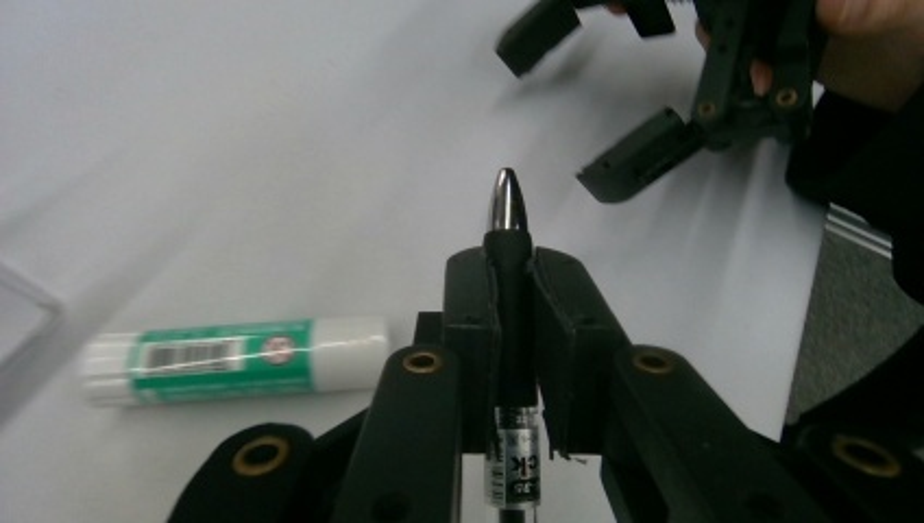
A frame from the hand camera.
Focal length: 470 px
the glue stick or the black pen nearer to camera
=> The black pen
Before I do anything, I need to know how wide the glue stick is. A rough figure will do. Spell it out.
=> Twenty-three millimetres
Before I go further, how long is the glue stick? A rough figure will do. Spell it out.
=> Ninety-five millimetres
What's the 3D distance the glue stick at 216,362 to the black pen at 511,458? A rough figure will do. Spell it out.
=> One hundred eight millimetres
